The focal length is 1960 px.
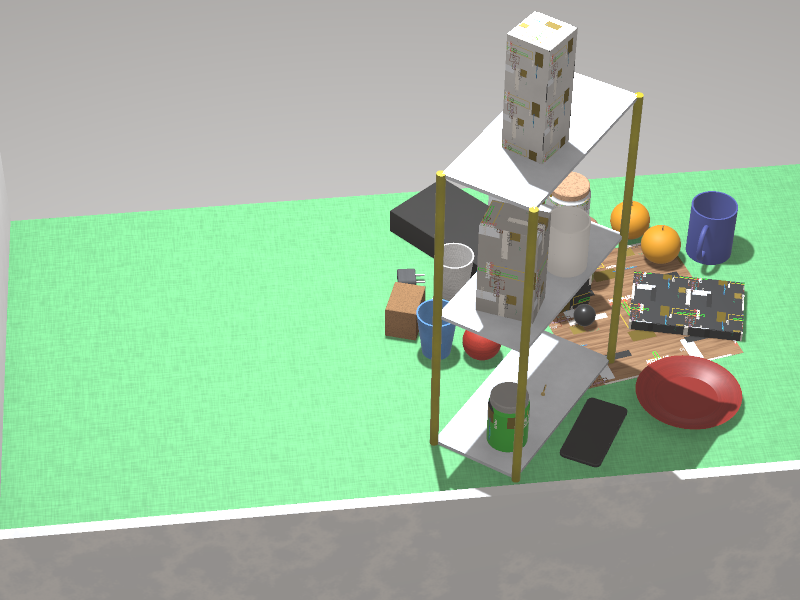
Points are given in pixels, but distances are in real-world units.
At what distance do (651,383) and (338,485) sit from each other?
58.5 centimetres

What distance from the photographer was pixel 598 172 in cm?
510.6

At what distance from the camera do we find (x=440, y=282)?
305.2 centimetres

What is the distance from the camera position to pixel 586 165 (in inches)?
201.89

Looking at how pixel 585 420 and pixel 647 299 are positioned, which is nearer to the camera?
pixel 585 420

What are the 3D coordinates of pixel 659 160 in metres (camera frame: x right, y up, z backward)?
(0.681, 0.366, -5.146)

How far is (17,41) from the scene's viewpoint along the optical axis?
18.171 ft

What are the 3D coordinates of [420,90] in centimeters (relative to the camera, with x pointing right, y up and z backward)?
(5.6, 57.4, -537.5)

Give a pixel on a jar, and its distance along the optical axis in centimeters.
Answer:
[504, 417], 321.0 centimeters

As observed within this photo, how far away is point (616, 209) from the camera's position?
3.674 metres

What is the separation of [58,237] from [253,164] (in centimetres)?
147.0

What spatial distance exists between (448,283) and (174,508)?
68.0 centimetres

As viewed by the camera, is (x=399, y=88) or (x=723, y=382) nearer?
(x=723, y=382)

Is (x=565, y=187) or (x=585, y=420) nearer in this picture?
(x=585, y=420)

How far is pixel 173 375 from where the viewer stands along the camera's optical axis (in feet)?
11.203

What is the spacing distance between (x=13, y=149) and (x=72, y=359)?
6.051 feet

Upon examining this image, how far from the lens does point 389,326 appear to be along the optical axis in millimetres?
3477

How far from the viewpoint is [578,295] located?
11.594 feet
